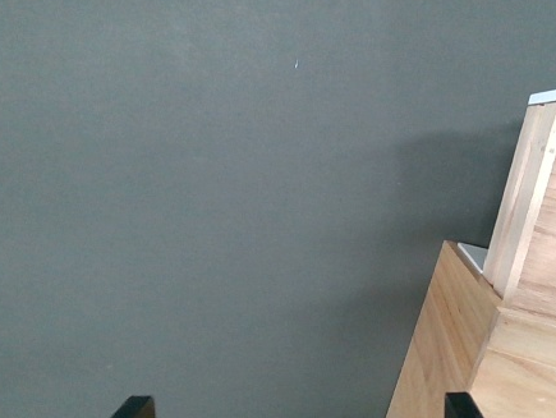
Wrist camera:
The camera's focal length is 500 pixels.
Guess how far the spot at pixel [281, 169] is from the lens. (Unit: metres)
0.558
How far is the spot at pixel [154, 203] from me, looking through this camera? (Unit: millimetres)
585
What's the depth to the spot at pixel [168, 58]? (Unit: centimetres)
54.9
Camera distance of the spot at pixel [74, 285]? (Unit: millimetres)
620
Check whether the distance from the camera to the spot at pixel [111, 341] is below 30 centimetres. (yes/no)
No.
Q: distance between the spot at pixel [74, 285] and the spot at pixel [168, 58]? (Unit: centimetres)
29.1
